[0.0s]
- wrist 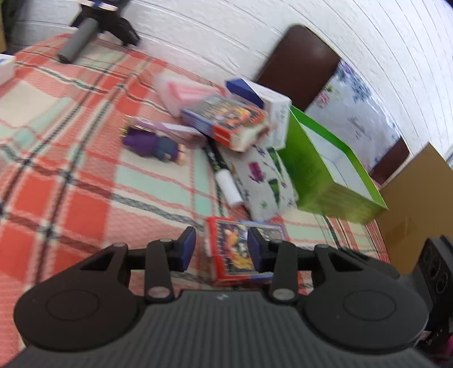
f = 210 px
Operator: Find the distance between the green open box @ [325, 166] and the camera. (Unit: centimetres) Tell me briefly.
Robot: Depth: 26 centimetres.
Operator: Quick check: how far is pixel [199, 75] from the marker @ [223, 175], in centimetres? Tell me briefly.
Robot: approx 35 centimetres
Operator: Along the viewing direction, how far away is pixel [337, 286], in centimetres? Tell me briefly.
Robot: Its depth is about 6 centimetres.
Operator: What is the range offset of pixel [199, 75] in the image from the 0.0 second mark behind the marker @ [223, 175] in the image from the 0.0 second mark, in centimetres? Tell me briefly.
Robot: Roughly 24 centimetres.
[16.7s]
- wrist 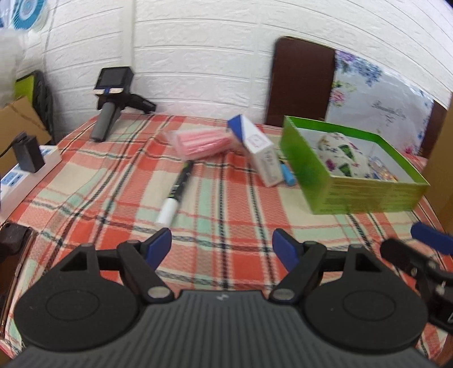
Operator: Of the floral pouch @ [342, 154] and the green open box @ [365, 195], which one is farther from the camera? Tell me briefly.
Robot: The floral pouch.
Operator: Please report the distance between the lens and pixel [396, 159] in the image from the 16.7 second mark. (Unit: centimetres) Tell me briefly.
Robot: Around 36 centimetres.
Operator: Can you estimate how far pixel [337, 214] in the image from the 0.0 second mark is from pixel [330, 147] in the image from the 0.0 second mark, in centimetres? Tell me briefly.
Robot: Somewhere around 23 centimetres.
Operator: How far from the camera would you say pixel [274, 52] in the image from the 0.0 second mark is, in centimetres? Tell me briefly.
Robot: It's 42 centimetres away.
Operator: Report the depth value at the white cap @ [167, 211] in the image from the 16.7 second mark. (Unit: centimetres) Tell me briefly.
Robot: I'd say 25 centimetres.
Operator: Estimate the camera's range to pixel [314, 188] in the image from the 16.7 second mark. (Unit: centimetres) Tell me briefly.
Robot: Its depth is about 28 centimetres.
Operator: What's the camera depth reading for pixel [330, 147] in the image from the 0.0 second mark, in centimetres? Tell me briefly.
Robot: 49 centimetres.
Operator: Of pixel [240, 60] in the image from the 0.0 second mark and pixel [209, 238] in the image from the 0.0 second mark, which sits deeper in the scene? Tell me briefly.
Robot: pixel [240, 60] in the image from the 0.0 second mark
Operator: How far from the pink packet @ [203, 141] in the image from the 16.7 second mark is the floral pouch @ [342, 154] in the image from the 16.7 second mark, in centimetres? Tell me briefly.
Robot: 24 centimetres or so.
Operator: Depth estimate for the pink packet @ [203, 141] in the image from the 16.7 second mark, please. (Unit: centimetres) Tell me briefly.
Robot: Somewhere near 35 centimetres.
